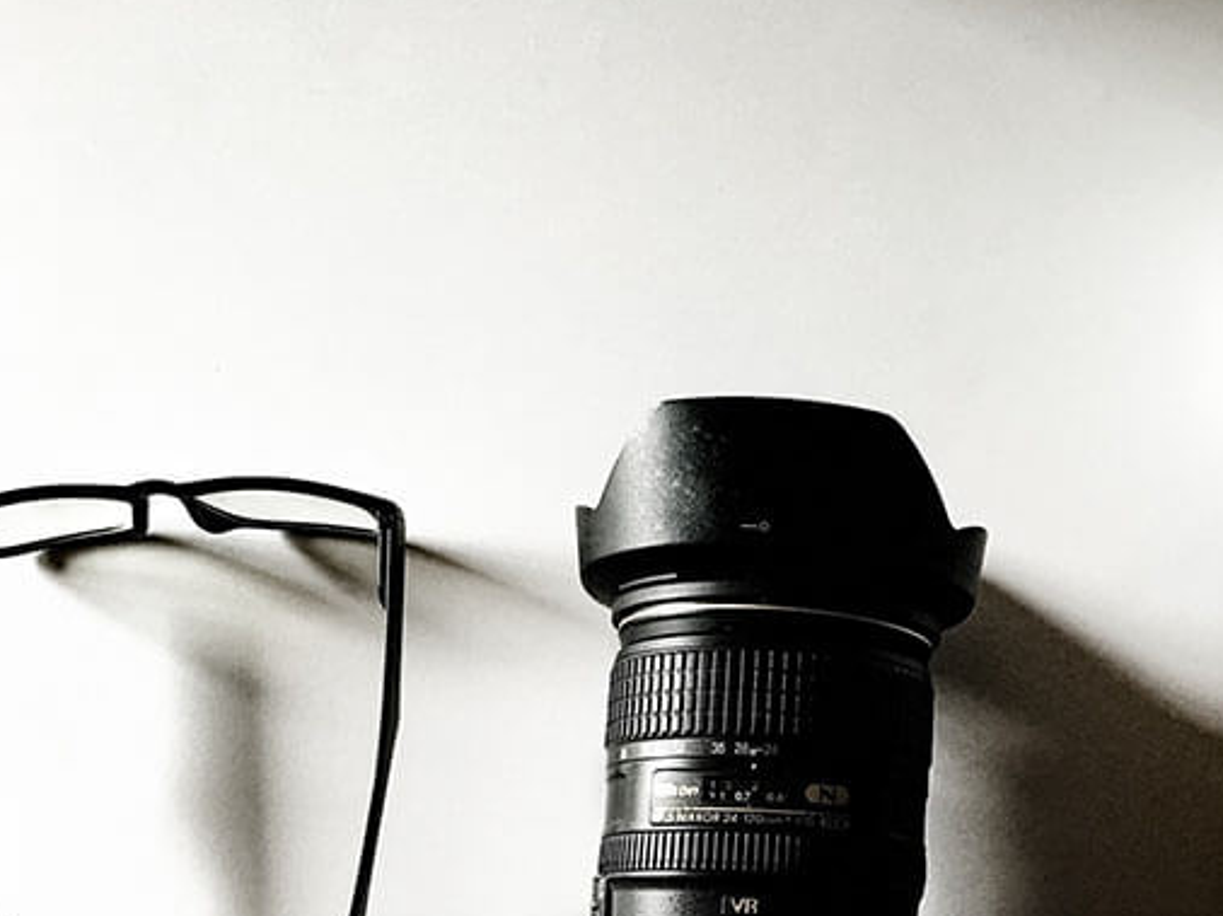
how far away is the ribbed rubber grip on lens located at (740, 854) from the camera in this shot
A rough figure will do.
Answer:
25 inches.
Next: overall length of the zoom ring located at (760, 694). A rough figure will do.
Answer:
3 inches.
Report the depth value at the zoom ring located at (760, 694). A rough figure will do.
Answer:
25 inches.
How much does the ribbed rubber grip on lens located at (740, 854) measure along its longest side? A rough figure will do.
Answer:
3 inches.
